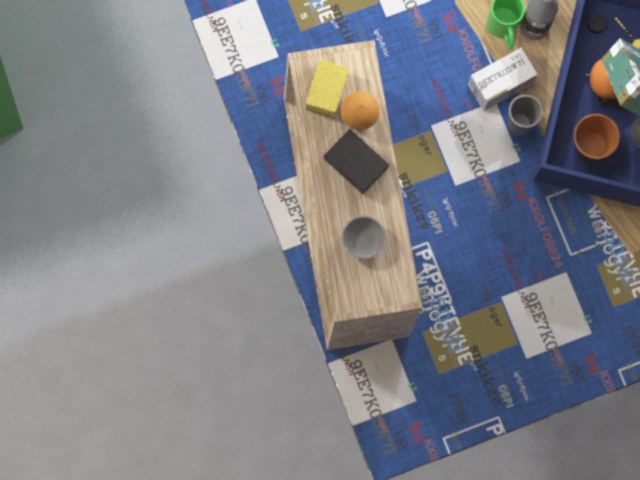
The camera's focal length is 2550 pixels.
### Distance of the sponge at 326,88 from the lens?
In camera coordinates, the sponge at 326,88 has a depth of 4.67 m.

### How far back from the lens is the cup at 524,114?
The distance between the camera and the cup at 524,114 comes out to 5.05 m.

### What depth would a depth sensor at the camera report for the point at 74,440?
From where the picture was taken, the point at 74,440 is about 5.71 m away.

### For this image, is the point at 50,269 less than 2.5 m away from the camera?
No

### So how far is the box at 356,161 from the cup at 524,114?
The distance of the box at 356,161 from the cup at 524,114 is about 0.53 m.

### Taking depth into account, what's the distance between the cap at 596,24 and the sponge at 326,88?
Taking depth into account, the cap at 596,24 and the sponge at 326,88 are 0.69 m apart.

